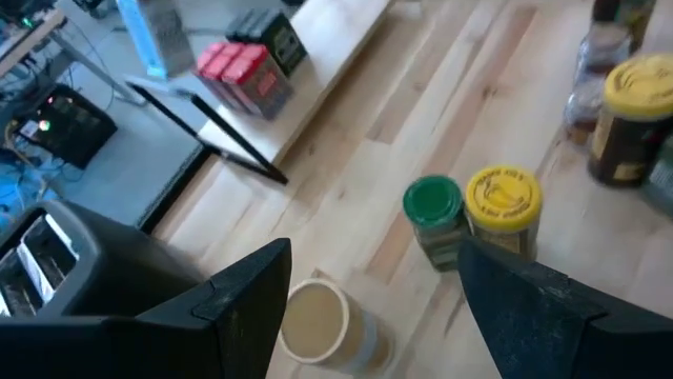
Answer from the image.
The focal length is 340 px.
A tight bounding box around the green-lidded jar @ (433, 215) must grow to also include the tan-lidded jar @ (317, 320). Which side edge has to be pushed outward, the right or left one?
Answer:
Left
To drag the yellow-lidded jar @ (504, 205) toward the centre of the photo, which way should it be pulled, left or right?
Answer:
Left
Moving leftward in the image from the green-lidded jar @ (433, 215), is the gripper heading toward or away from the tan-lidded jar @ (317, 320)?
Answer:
Toward
